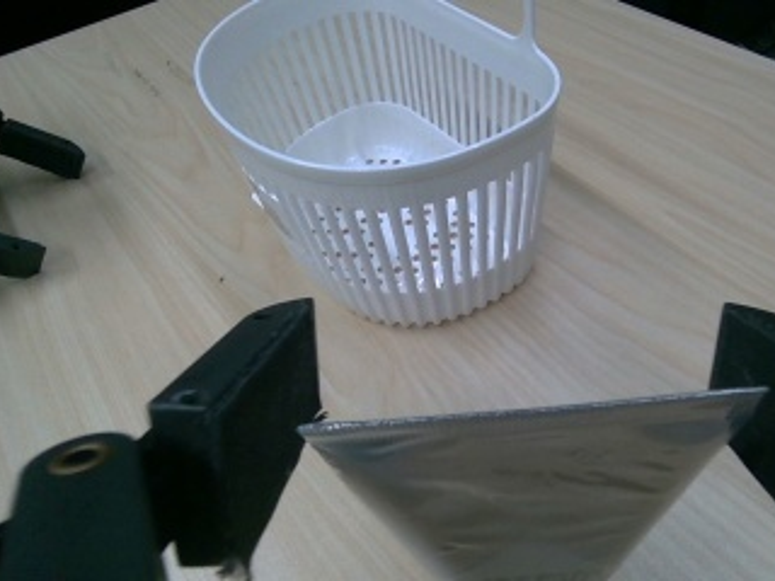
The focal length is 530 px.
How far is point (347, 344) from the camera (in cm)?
24.8
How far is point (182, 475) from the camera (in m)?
0.066
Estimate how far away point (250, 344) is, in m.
0.079
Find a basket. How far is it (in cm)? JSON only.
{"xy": [381, 102], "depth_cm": 30.8}
